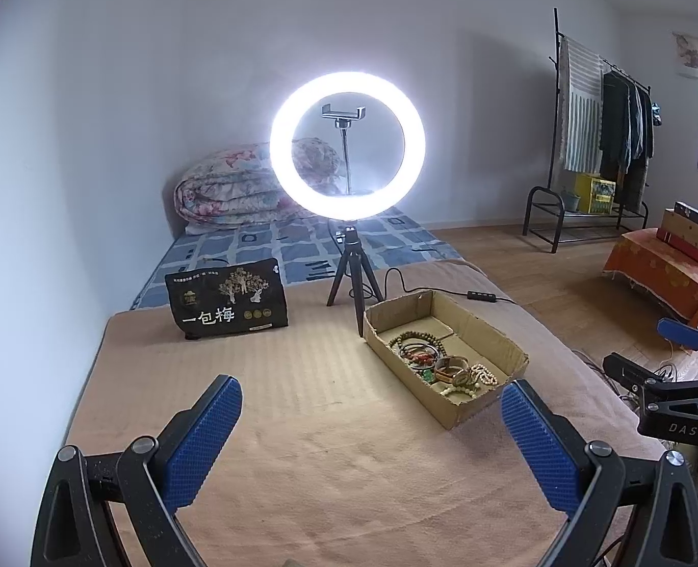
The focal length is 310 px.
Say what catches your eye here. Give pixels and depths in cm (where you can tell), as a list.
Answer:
- open cardboard box [490, 333]: 49.6 cm
- folded quilt [225, 188]: 115.8 cm
- orange-covered stand [673, 272]
- small tripod [352, 254]: 58.6 cm
- black snack bag [227, 300]: 58.0 cm
- tan blanket [316, 453]: 37.1 cm

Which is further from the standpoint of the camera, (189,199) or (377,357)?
(189,199)

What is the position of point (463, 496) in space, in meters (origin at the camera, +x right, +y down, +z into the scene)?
(0.135, 0.258, 0.298)

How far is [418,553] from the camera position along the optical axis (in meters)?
0.241

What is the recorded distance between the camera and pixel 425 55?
1486mm

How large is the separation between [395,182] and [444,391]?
0.349 metres

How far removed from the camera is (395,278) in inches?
30.73

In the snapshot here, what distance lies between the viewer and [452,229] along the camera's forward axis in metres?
2.075

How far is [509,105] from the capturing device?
1730 millimetres

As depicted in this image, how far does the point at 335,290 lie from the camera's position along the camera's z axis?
2.206 feet

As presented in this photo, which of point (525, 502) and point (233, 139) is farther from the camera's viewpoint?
point (233, 139)

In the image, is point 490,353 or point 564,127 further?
point 564,127

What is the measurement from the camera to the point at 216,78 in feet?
4.238

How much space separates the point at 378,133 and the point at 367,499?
178.2cm

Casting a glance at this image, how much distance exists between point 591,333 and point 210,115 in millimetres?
2083

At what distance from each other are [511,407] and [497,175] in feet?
7.446

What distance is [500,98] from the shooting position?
66.77 inches

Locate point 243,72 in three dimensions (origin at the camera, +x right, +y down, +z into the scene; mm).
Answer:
(-571, -1112, 1318)
